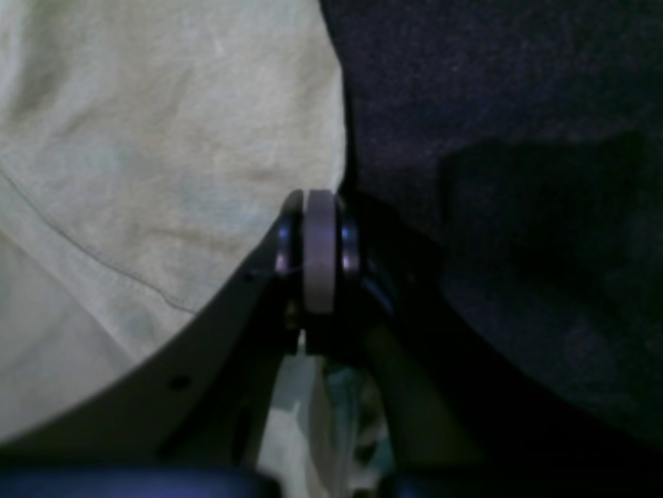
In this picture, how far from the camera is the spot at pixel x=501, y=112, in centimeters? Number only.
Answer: 10
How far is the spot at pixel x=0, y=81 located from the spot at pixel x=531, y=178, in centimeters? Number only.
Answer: 19
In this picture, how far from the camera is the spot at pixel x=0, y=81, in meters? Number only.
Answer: 0.15
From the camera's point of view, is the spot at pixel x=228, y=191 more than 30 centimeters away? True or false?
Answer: false
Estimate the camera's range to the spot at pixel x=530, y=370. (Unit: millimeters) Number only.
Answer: 112
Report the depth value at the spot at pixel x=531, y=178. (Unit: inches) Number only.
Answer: 4
